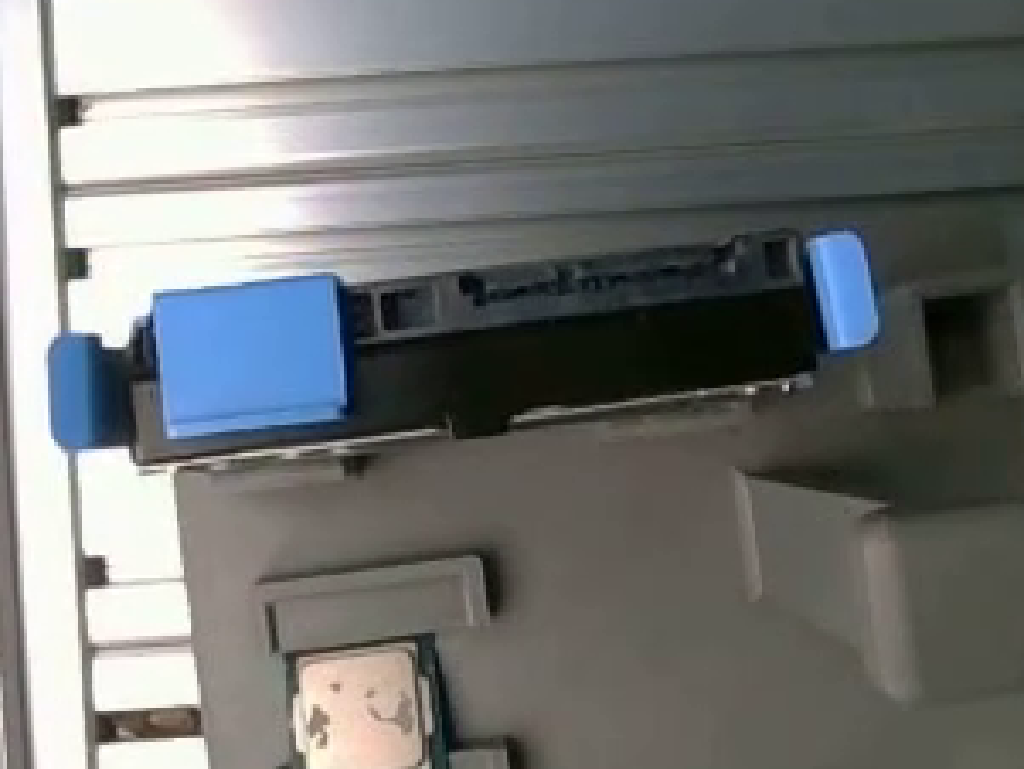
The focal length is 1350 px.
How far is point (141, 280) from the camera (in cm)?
34.8
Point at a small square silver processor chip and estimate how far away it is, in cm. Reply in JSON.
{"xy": [362, 702], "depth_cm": 33.0}
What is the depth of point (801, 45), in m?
0.355
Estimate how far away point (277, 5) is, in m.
0.351
